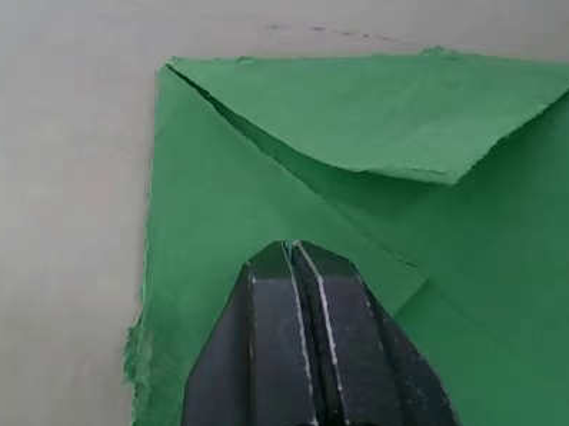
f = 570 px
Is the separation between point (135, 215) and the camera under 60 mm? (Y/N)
N.
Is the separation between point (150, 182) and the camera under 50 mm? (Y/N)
N.
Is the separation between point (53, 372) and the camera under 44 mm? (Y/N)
N.
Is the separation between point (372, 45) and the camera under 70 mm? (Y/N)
N.
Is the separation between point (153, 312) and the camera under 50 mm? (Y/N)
N.
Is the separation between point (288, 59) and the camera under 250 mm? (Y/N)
Y.
